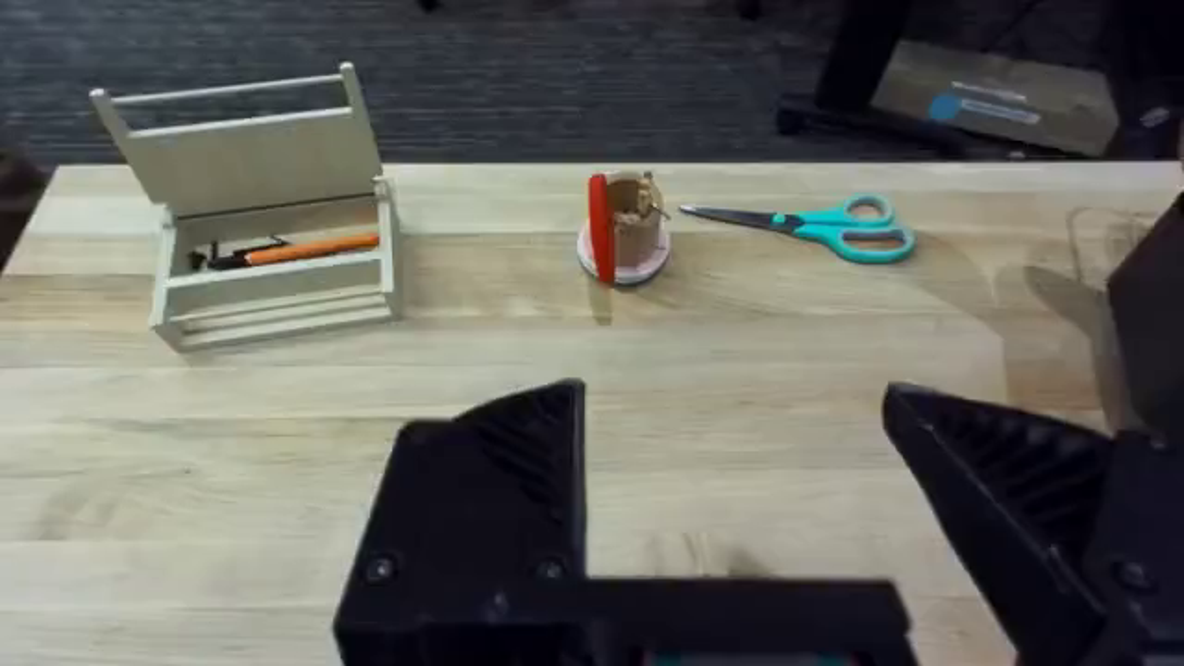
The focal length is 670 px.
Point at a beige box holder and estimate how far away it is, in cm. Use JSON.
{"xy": [261, 176], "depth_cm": 55.3}
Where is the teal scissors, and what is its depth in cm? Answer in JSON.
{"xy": [833, 228], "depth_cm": 60.7}
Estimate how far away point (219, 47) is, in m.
2.143
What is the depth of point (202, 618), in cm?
44.6
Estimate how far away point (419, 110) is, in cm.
199.0
